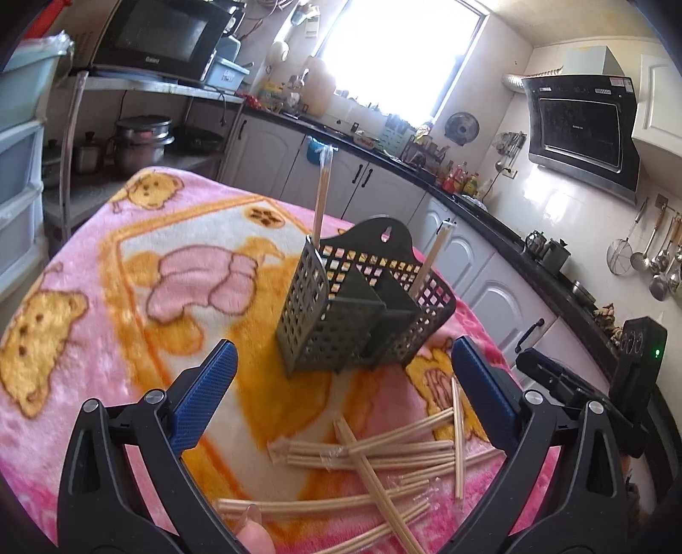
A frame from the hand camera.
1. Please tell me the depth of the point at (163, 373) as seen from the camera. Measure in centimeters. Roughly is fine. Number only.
18
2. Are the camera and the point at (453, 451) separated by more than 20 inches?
No
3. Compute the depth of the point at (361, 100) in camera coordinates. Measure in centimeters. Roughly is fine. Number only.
175
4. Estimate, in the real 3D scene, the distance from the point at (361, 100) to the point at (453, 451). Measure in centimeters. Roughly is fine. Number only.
218
